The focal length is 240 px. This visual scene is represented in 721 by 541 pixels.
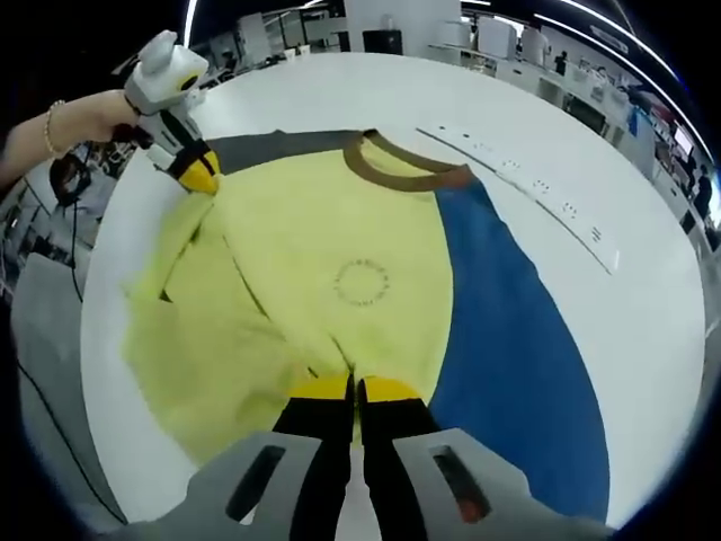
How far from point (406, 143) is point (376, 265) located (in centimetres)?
17.4

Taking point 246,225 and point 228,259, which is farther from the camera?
point 246,225

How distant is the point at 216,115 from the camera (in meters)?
0.467

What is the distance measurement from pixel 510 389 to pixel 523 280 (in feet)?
0.253

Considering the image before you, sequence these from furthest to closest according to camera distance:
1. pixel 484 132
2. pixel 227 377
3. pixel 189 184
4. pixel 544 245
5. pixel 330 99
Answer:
pixel 330 99 > pixel 484 132 > pixel 189 184 > pixel 544 245 > pixel 227 377

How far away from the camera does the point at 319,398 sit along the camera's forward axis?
86 millimetres

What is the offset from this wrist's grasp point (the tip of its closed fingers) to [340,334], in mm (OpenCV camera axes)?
(-21, -19, 5)

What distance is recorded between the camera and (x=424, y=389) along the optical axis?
111mm

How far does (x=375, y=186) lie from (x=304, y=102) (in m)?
0.334

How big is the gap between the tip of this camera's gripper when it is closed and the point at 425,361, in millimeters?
28

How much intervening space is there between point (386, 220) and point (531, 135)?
32.2 cm

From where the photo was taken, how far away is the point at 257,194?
0.703 ft

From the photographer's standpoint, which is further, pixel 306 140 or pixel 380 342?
pixel 306 140

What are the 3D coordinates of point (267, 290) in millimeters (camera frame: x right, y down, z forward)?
(-59, 13, 151)

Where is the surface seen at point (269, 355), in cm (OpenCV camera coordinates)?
(-5.1, 5.0, 12.6)

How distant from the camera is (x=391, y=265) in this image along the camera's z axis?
154 millimetres

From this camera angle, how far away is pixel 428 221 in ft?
0.567

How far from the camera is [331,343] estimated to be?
0.130 meters

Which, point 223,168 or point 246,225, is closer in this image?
point 246,225

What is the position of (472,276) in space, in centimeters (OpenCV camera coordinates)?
(7.6, 0.4, 14.4)

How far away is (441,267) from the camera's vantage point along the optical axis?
0.149 meters

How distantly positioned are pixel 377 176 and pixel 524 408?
216 millimetres

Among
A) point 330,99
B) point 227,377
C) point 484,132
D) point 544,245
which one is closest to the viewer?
point 227,377

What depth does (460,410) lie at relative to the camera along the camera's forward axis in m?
0.102

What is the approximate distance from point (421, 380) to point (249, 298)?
11.9cm

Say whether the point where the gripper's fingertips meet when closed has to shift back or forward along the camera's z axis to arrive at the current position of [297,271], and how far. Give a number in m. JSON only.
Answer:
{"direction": "forward", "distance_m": 0.033}

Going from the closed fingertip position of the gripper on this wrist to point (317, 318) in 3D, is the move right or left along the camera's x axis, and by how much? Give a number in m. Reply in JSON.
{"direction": "left", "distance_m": 0.035}
